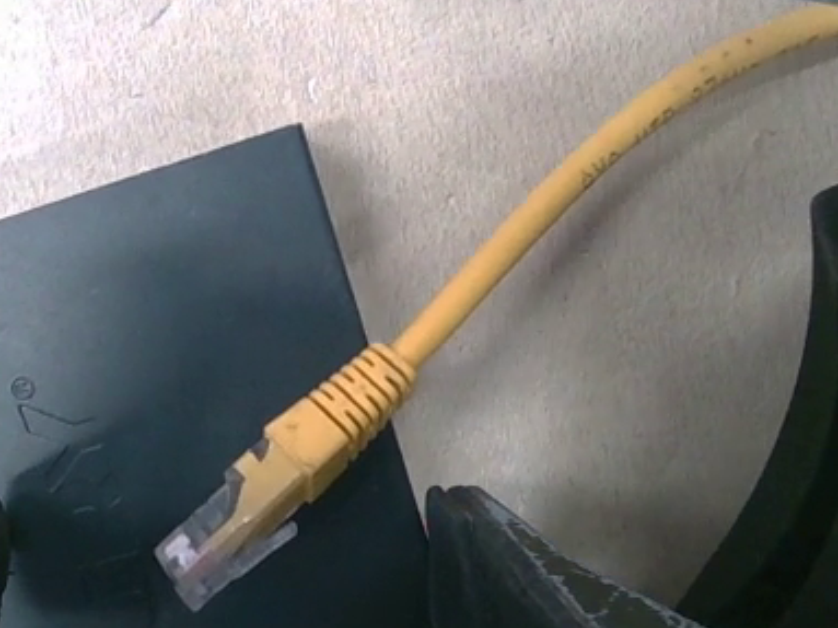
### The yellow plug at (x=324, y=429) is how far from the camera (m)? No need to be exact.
0.13 metres

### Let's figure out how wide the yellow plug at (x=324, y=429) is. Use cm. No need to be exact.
1 centimetre

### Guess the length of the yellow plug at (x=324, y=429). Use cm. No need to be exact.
5 centimetres

